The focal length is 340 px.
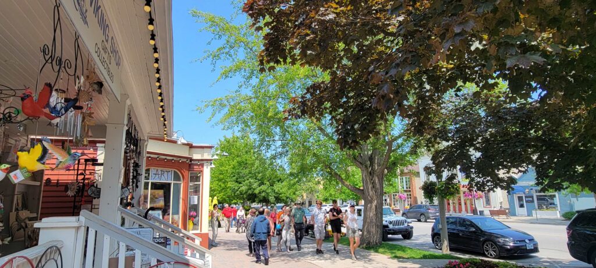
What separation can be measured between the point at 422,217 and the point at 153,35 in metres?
34.8

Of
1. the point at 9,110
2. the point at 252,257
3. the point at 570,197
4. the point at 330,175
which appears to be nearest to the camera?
the point at 9,110

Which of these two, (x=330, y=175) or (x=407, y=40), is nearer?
(x=407, y=40)

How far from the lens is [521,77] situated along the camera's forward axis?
163 inches

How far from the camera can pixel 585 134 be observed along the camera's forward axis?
5.34m

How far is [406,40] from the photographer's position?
14.9 feet

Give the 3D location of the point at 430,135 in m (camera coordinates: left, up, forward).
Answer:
(-3.24, -0.03, 8.34)

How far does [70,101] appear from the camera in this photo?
3.01 metres

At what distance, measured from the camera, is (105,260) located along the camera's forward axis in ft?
11.4

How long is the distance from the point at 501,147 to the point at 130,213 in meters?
6.88

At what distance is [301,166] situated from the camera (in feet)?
44.3

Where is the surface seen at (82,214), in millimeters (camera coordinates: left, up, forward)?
(1894, -706, 2988)

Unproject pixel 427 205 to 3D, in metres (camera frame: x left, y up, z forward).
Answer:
(-14.19, -7.85, 37.28)

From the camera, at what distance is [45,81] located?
5566 mm

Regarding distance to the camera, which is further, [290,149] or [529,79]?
[290,149]

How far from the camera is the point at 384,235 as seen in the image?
674 inches

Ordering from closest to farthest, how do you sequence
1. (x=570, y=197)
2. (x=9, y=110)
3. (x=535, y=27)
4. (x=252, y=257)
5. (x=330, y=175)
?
(x=535, y=27), (x=9, y=110), (x=252, y=257), (x=330, y=175), (x=570, y=197)

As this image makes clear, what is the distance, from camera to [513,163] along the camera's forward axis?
22.4 feet

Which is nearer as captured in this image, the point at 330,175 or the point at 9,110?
the point at 9,110

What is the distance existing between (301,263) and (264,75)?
6873mm

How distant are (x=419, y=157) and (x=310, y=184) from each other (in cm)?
715

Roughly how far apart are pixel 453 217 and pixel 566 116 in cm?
935

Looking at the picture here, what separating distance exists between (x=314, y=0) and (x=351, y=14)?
28.1 inches
